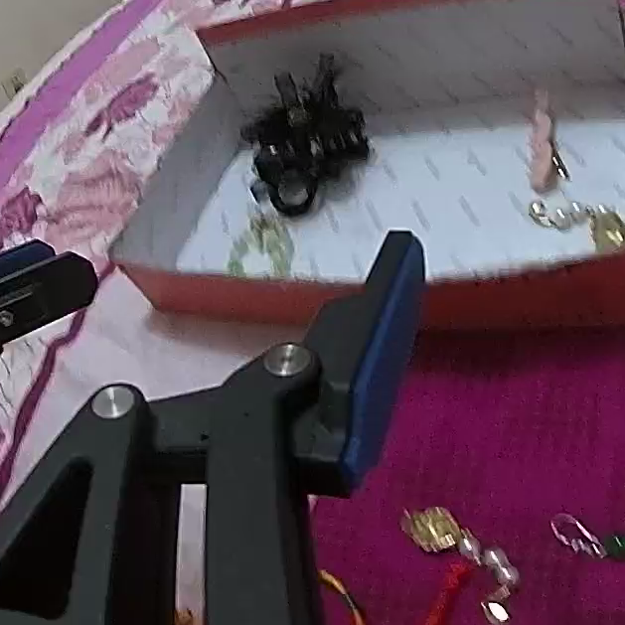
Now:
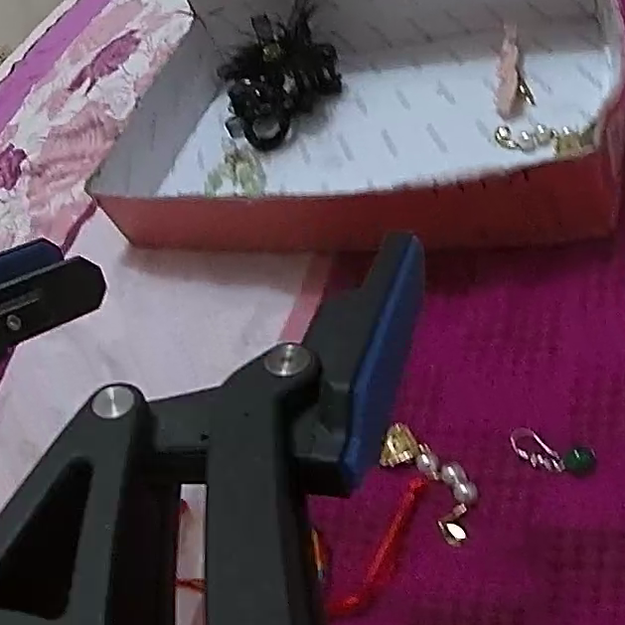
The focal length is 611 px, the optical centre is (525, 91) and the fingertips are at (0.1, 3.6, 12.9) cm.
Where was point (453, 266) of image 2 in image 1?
[491, 348]
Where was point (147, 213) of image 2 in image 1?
[172, 284]
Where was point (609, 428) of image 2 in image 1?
out of view
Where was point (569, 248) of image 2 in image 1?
[608, 333]
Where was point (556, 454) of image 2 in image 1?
[597, 539]
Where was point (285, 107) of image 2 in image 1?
[312, 174]
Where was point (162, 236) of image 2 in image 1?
[187, 305]
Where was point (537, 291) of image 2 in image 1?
[576, 375]
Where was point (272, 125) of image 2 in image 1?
[299, 191]
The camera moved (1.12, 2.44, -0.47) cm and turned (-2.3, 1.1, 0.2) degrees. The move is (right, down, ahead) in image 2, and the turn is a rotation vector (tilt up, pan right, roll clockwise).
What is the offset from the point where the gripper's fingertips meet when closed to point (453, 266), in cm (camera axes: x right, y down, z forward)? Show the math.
In image 1: (491, 348)
Lens distortion: too large to triangulate
Depth by eye ≈ 24.7 cm
Right of the camera ≈ -3.0 cm
Down from the camera ≈ 7.3 cm
Offset = (right, down, depth) - fingertips = (-3.0, 7.3, 24.7) - (0.1, 3.6, 12.9) = (-3.1, 3.7, 11.8) cm
Would the fingertips close on that exact spot? no
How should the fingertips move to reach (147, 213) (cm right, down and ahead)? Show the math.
In image 1: (172, 284)
Lens distortion: too large to triangulate
Depth by eye ≈ 26.1 cm
Right of the camera ≈ -19.0 cm
Down from the camera ≈ 6.1 cm
Offset = (right, down, depth) - fingertips = (-19.0, 6.1, 26.1) - (0.1, 3.6, 12.9) = (-19.1, 2.5, 13.2) cm
Would the fingertips close on that exact spot? no
